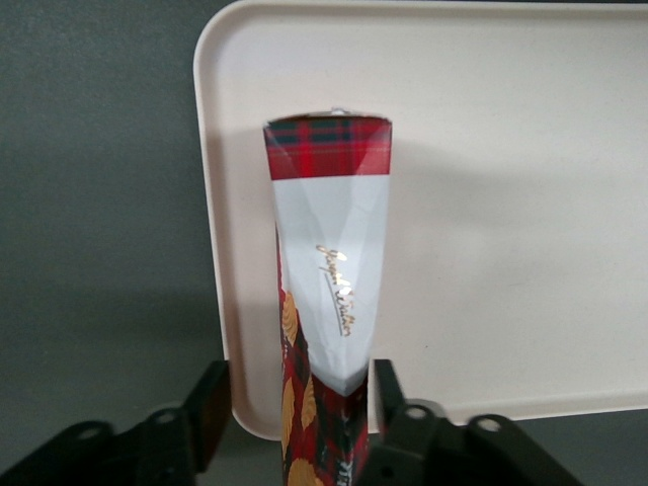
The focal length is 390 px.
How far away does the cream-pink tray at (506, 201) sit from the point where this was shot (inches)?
That's 9.5 in.

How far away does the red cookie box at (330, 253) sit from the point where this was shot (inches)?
That's 4.8 in.

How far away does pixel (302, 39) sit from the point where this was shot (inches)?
That's 8.0 in.

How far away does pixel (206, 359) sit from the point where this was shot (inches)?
That's 10.2 in.

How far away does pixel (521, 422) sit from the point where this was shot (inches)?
That's 11.7 in.

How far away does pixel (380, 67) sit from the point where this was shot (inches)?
That's 8.3 in.

